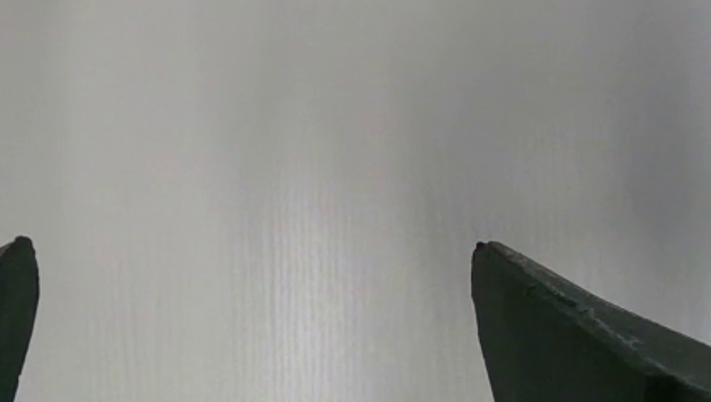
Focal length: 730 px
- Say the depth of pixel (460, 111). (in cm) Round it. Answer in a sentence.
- Pixel (460, 111) appears at a camera distance of 24cm.
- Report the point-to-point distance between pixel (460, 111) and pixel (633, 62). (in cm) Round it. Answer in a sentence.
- The actual distance between pixel (460, 111) and pixel (633, 62) is close to 5cm.
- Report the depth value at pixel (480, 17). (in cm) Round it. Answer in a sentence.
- From the lens, pixel (480, 17) is about 23cm away.
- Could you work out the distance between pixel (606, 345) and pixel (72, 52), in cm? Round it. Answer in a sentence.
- The estimated distance from pixel (72, 52) to pixel (606, 345) is 29cm.
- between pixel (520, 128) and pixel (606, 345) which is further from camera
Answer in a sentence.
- Between pixel (520, 128) and pixel (606, 345), the greater distance from the camera belongs to pixel (520, 128).
